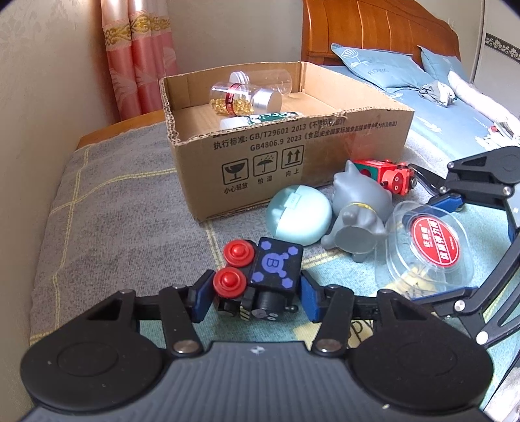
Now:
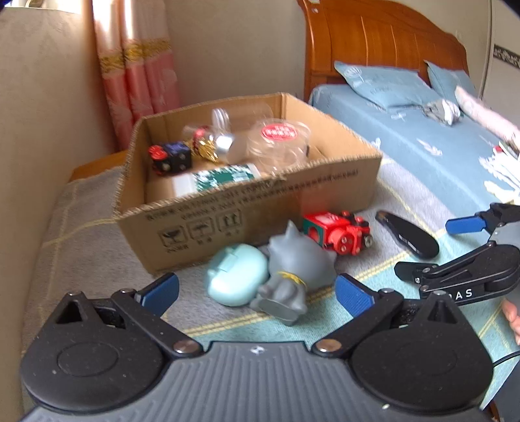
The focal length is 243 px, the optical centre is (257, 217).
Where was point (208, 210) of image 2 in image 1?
[277, 142]
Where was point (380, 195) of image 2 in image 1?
[405, 154]
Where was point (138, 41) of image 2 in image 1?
[146, 12]
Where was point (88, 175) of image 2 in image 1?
[100, 140]
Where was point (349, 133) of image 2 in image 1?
[379, 93]
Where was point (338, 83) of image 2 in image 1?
[335, 65]
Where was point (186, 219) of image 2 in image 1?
[254, 151]
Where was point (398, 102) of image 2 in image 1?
[395, 83]
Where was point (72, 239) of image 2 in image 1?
[90, 199]
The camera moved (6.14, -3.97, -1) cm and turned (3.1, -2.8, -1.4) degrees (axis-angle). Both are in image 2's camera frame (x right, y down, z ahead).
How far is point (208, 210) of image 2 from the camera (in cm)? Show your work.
Same point in image 1: (277, 142)
Lens distortion: small
Without the rotation = (277, 142) rotated by (-3.1, 2.8, 1.4) degrees = (290, 156)
Disparity in x = 290 - 208 = 82 px
Pixels from centre = 290 - 257 = 33 px
Depth = (focal length * move right - pixels from centre * move ahead) / disparity = (243 * 6.14 - 33 * (-1)) / 82 = (1492.02 - (-33)) / 82 = 1525.02 / 82 = 18.6 cm
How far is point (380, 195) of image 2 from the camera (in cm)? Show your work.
Same point in image 1: (405, 154)
Lens distortion: too large to triangulate
Depth: about 29.0 cm
